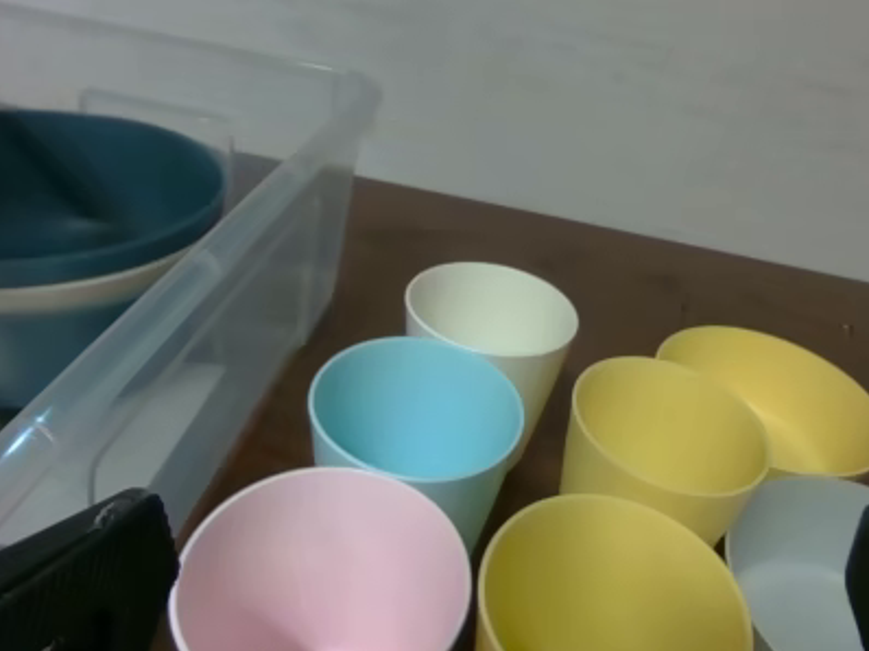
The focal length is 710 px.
### With a horizontal ruler's zero at the left edge of the photo, which has the smaller reading, the yellow cup @ x=610, y=599 or the pink cup @ x=319, y=597?
1: the yellow cup
2: the pink cup
2

### If every pixel's y is replaced by the image height minus y, which side of the pink cup @ x=319, y=597 does the yellow cup @ x=610, y=599 land on, right or left?
1: right
2: left
1

